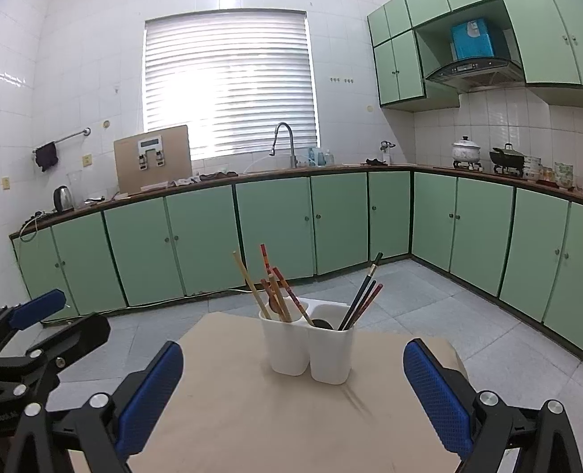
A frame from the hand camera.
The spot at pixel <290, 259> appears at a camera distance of 185 centimeters.
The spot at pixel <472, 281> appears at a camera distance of 154 centimeters.
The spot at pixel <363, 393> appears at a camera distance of 38 centimeters.
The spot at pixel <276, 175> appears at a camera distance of 170 centimeters.
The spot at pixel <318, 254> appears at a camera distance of 189 centimeters.
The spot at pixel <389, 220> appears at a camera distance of 205 centimeters.
